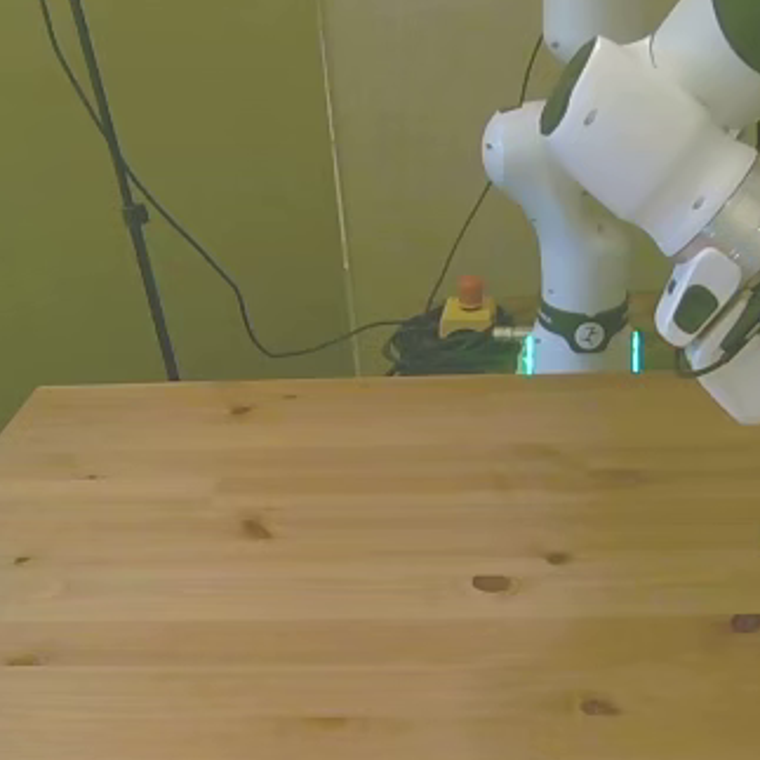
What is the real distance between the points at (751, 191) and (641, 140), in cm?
7.7
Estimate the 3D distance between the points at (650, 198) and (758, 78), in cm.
10.1
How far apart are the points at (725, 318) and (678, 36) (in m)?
0.18
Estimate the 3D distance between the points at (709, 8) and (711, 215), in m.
0.13
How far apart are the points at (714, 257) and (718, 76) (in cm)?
11.5
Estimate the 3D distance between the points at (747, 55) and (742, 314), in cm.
16.0
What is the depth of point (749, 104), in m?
0.61
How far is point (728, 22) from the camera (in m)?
0.57
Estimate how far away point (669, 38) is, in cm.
61.3
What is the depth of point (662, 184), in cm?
58.3
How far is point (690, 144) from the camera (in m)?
0.58
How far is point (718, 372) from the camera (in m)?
0.64
